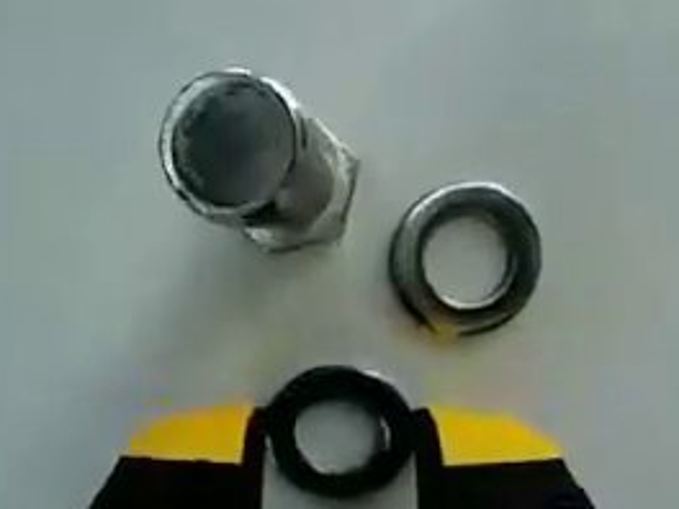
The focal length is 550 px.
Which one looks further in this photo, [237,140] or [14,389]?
[14,389]

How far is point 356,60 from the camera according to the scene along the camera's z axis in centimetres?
12.5

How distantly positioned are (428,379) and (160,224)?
74 millimetres

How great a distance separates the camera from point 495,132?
0.12m

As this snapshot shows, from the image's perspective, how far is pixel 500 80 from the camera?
0.12 meters

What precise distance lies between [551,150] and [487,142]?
1.7 cm

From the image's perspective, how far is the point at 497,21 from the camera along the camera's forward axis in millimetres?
124

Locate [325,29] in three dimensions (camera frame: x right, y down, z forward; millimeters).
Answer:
(-3, -55, 125)

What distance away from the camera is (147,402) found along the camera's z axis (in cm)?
13.0

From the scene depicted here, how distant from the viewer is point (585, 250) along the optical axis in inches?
4.95

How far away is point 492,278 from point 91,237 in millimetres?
100

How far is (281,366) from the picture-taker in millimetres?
129

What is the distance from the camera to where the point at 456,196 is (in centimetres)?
12.5

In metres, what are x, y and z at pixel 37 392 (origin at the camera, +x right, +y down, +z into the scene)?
(-0.082, 0.041, 0.131)

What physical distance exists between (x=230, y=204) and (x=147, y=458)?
0.05 m

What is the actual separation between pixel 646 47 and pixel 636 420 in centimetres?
10.1

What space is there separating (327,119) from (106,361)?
0.272 feet

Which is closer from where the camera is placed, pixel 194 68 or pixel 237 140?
pixel 237 140

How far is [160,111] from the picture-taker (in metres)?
0.13

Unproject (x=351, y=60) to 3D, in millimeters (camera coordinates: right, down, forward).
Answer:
(3, -46, 125)

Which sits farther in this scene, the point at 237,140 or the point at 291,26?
the point at 291,26
